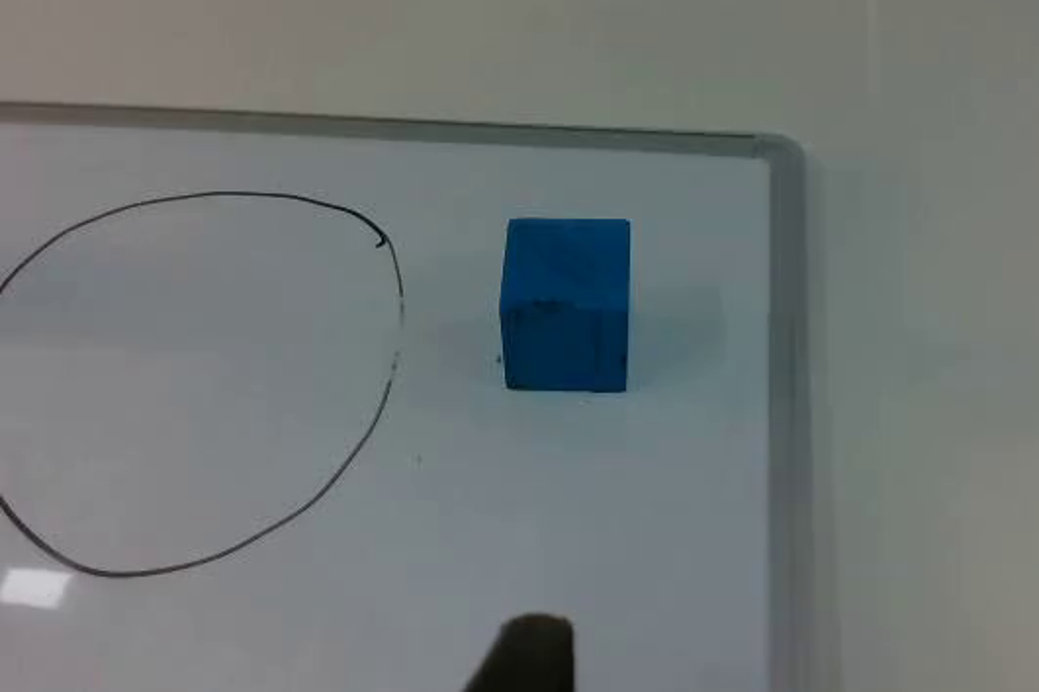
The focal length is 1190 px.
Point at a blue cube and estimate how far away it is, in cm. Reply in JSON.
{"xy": [570, 307], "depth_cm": 43.8}
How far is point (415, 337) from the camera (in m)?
0.497
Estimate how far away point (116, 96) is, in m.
0.613
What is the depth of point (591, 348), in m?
0.455
